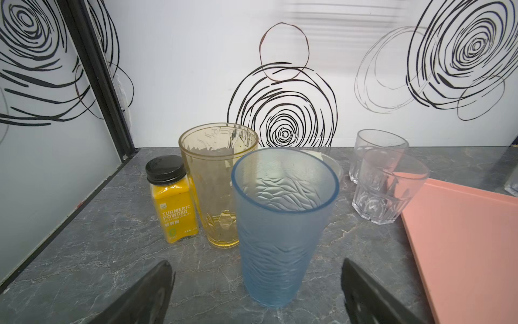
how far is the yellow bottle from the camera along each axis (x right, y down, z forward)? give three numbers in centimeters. (-10.0, 4.4, 21.7)
